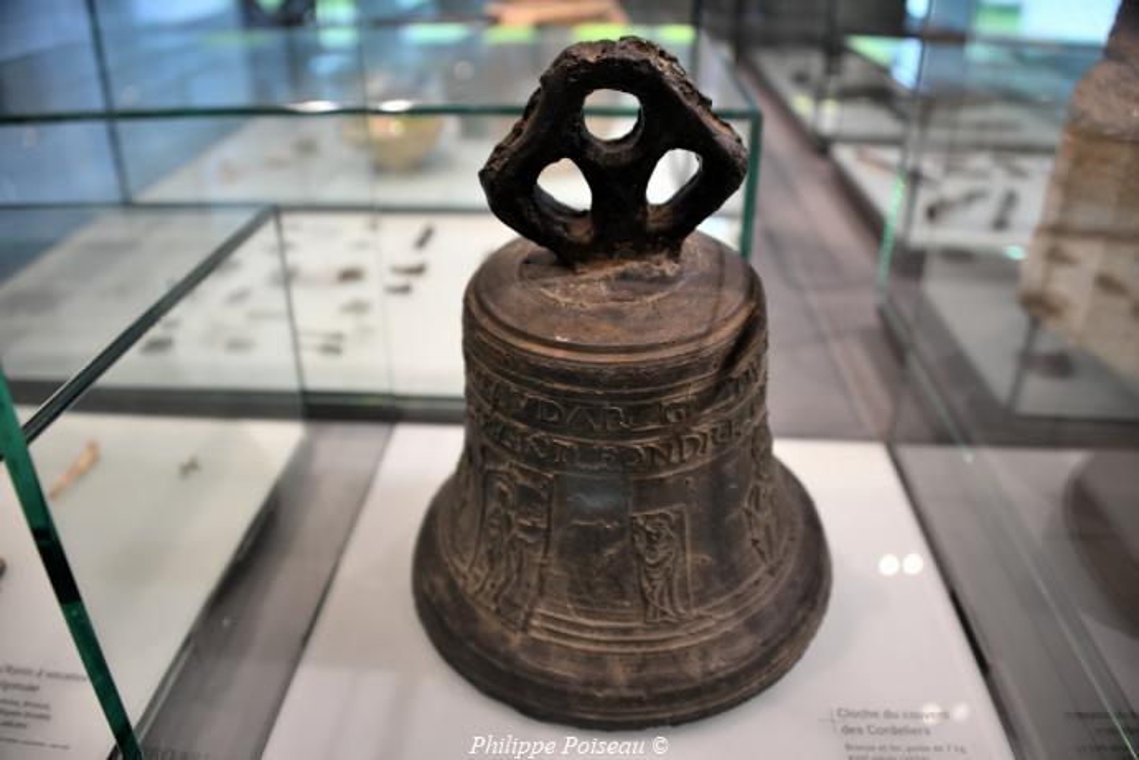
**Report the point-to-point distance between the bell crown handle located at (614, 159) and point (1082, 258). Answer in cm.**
~40.5 cm

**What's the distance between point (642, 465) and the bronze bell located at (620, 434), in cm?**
~2.2 cm

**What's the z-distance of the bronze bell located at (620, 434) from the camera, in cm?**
~67.7 cm

